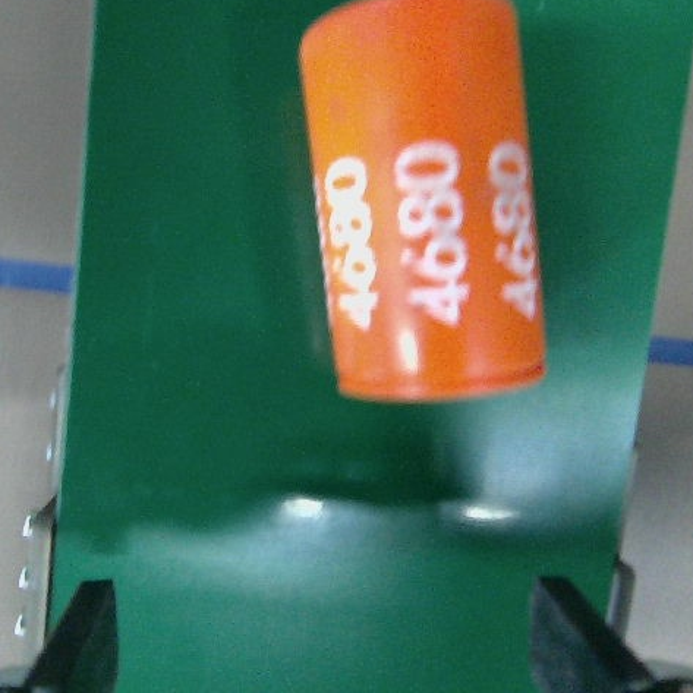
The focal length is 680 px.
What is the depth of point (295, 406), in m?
0.173
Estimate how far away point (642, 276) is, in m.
0.173
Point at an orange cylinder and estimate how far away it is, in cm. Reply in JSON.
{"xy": [410, 73], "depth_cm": 13.2}
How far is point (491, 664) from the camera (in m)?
0.183
